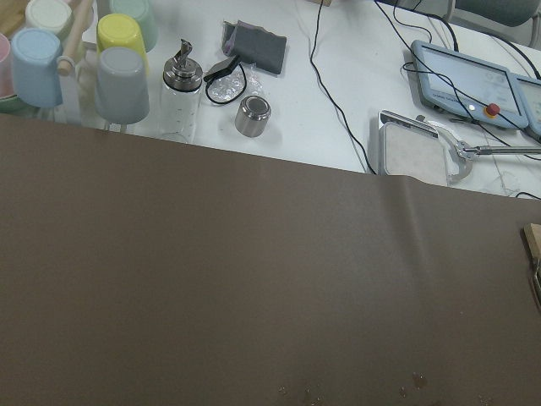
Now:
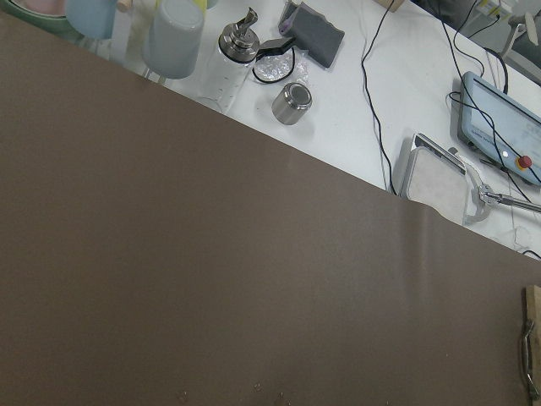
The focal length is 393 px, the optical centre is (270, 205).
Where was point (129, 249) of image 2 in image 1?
[127, 292]
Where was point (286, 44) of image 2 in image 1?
[232, 62]
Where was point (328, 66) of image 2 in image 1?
[279, 72]
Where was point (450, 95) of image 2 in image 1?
[404, 67]
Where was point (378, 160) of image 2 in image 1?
[350, 146]
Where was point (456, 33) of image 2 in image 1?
[395, 8]
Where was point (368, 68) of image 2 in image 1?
[318, 63]
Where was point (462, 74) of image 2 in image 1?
[410, 44]
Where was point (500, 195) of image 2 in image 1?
[477, 148]
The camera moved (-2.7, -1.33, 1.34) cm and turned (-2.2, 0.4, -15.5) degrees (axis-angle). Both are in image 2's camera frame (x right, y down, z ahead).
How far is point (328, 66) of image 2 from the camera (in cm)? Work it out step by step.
Match in image 1: (279, 72)
Lens distortion: small
Corrected for the turn = (279, 72) rotated by (2.2, -0.4, 15.5) degrees = (314, 62)
Disparity in x = 314 - 328 = -14 px
Pixels from centre = 314 - 270 = 44 px
Depth = (focal length · move right - pixels from centre · move ahead) / disparity = (393 · (-2.7) - 44 · 1.34) / (-14) = (-1061.1 - 58.96) / (-14) = -1120.06 / (-14) = 80.0 cm
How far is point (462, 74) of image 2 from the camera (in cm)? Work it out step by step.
Match in image 1: (410, 44)
Lens distortion: small
Corrected for the turn = (410, 44) rotated by (2.2, -0.4, 15.5) degrees = (449, 71)
Disparity in x = 449 - 462 = -13 px
Pixels from centre = 449 - 270 = 179 px
Depth = (focal length · move right - pixels from centre · move ahead) / disparity = (393 · (-2.7) - 179 · 1.34) / (-13) = (-1061.1 - 239.86) / (-13) = -1300.96 / (-13) = 100.1 cm
